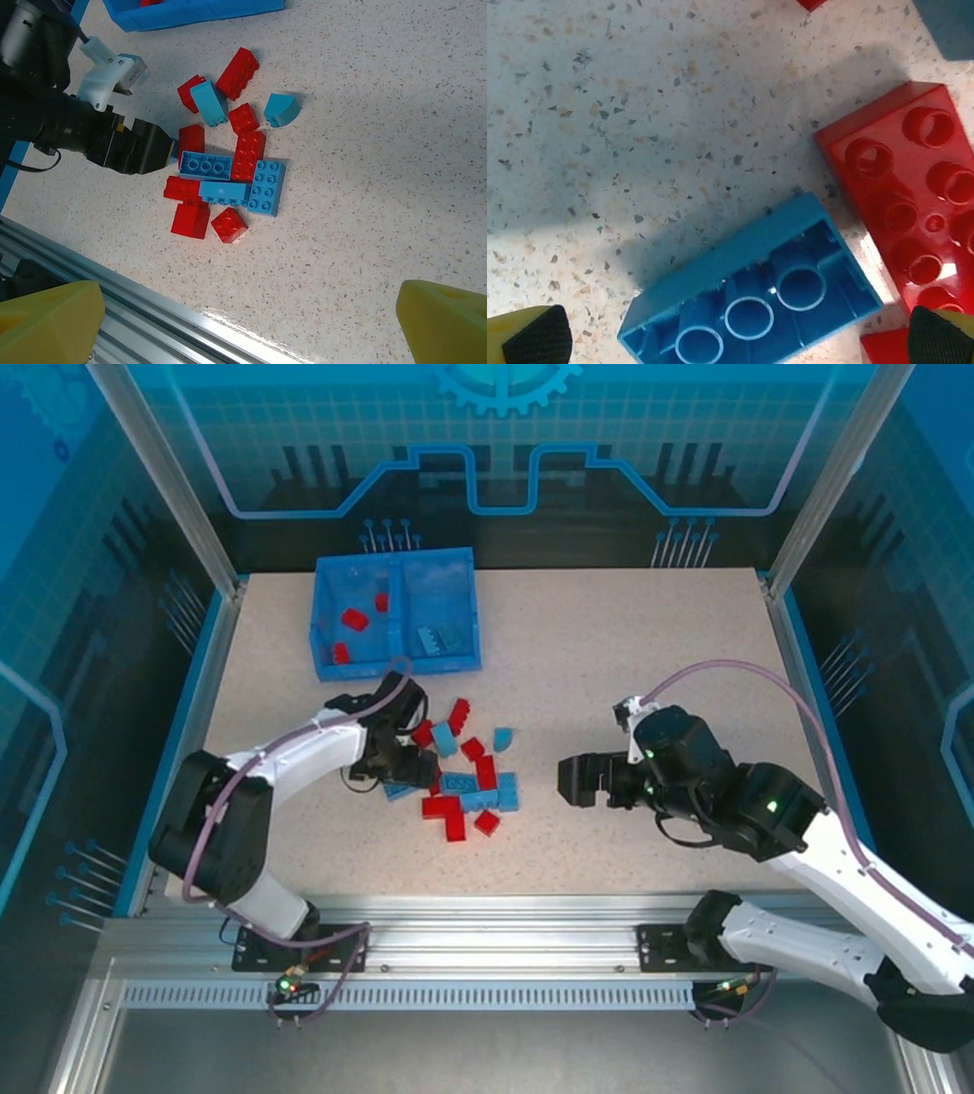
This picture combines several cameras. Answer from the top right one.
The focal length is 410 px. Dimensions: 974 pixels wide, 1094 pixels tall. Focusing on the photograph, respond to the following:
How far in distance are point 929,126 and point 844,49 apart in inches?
1.23

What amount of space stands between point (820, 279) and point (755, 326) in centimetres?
2.2

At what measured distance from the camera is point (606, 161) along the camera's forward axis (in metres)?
0.118

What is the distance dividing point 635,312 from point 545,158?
2.02 inches

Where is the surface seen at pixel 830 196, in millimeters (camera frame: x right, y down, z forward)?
(30, 4, 121)

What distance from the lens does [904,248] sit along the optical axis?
0.104 meters

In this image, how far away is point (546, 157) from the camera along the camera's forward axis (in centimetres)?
11.8

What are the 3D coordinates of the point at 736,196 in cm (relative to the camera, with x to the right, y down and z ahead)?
(0.2, 0.4, 12.1)

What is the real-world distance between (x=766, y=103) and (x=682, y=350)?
0.072 m

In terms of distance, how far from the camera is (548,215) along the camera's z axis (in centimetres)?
12.3

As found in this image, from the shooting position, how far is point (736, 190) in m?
0.121

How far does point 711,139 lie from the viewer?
0.117m

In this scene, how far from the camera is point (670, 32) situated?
0.109 metres

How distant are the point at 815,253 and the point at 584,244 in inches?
2.74

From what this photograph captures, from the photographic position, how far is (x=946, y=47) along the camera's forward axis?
106 mm

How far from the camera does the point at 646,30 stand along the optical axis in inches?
4.29

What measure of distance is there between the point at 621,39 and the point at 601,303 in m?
0.081

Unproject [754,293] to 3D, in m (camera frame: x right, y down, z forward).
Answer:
(0.006, 0.029, 0.106)
